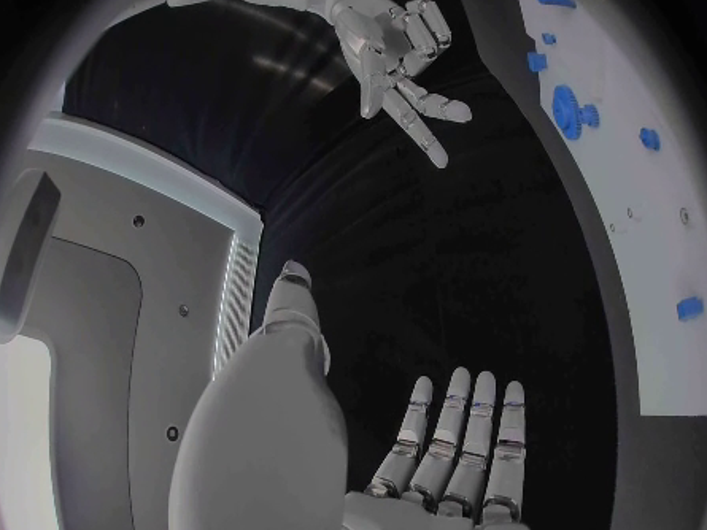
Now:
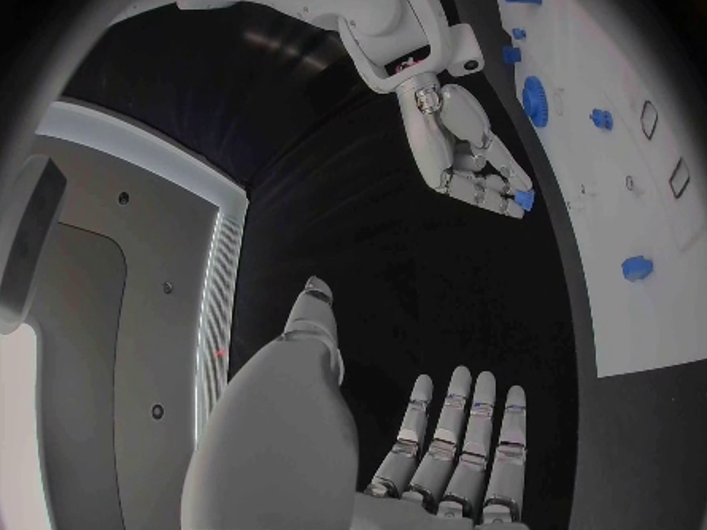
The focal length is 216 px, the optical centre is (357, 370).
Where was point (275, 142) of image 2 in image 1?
[287, 164]
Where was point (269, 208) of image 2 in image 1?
[283, 231]
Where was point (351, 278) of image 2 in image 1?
[369, 302]
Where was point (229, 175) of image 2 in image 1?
[243, 198]
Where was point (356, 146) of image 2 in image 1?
[369, 165]
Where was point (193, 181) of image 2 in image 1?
[207, 205]
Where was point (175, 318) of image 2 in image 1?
[191, 341]
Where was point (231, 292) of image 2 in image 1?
[247, 316]
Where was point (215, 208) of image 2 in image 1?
[230, 232]
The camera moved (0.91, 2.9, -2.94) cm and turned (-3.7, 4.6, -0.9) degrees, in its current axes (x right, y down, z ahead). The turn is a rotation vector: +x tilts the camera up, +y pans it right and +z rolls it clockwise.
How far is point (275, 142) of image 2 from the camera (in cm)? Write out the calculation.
Match in image 1: (287, 164)
Lens distortion: too large to triangulate
Estimated depth ~ 119.3 cm
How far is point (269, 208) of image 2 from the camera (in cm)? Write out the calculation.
Match in image 1: (283, 231)
Lens distortion: too large to triangulate
Estimated depth ~ 123.7 cm
